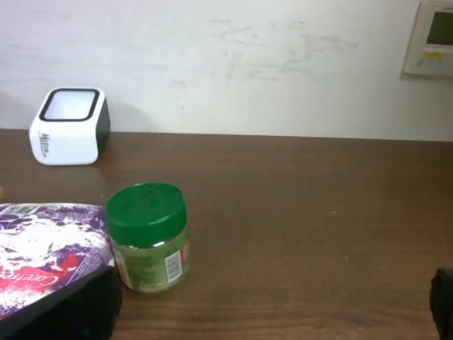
Query: If the purple-and-white packet at (39, 242) were pushed sideways until it fit snugly against the green-capped jar, which way would it travel in the photo, right or left?
Result: right
Query: From the camera's view, which of the two is not the rightmost: the purple-and-white packet at (39, 242) or the green-capped jar?
Result: the purple-and-white packet
